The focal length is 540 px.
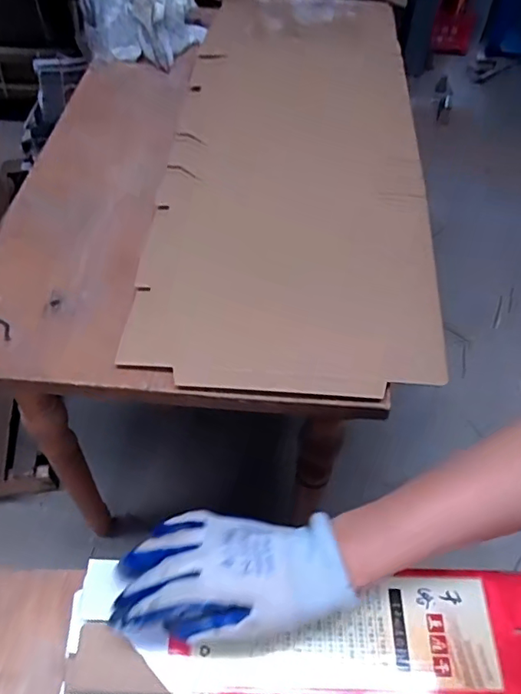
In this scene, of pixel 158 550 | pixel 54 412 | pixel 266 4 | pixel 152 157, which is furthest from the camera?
pixel 266 4

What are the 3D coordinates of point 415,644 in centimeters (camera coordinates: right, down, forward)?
(12.0, 23.1, 38.6)

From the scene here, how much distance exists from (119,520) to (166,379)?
803 mm

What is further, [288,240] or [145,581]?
[288,240]

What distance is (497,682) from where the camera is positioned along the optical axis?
1.205 ft

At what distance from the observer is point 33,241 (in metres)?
0.823

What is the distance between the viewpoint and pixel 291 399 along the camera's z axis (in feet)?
2.140

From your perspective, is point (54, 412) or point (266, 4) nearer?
point (54, 412)

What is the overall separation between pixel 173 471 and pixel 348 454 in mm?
476

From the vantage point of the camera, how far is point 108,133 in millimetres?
1089

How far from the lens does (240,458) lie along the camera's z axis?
137.2cm

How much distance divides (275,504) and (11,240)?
3.101 ft

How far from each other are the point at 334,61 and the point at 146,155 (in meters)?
0.410

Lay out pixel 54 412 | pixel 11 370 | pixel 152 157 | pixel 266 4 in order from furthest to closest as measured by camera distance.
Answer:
pixel 266 4 > pixel 152 157 > pixel 54 412 > pixel 11 370

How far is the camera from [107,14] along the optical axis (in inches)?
45.87

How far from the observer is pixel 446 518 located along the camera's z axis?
13.74 inches

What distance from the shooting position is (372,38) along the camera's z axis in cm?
116.2

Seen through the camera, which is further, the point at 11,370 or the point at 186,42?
the point at 186,42

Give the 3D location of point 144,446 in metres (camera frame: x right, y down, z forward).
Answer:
(-0.291, 0.255, 1.308)

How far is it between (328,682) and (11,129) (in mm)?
2541

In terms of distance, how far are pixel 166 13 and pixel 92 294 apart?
2.309ft

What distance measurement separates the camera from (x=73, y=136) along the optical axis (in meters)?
1.059

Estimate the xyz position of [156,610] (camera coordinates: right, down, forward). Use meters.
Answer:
(-0.069, 0.175, 0.329)
